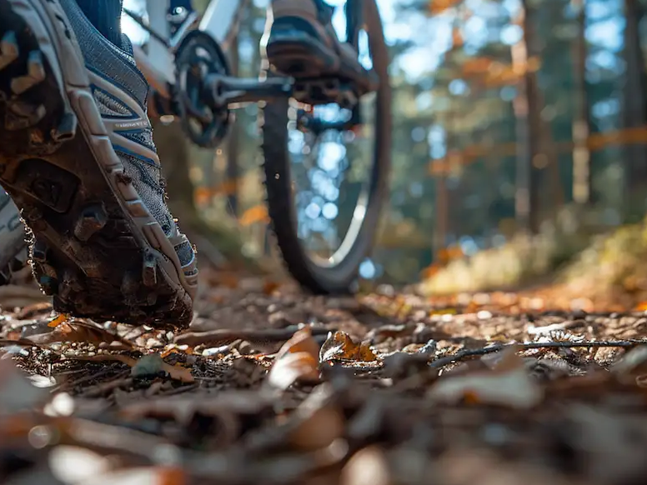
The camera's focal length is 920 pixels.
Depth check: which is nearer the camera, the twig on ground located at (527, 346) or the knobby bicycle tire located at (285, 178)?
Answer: the twig on ground
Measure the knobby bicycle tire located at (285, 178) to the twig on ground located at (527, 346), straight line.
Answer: 91.4 cm
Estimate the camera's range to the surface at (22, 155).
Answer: 73.0 cm
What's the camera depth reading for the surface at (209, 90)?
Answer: 145.8 cm
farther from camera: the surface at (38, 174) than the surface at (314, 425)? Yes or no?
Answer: yes
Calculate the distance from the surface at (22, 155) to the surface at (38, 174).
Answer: 2.4 cm
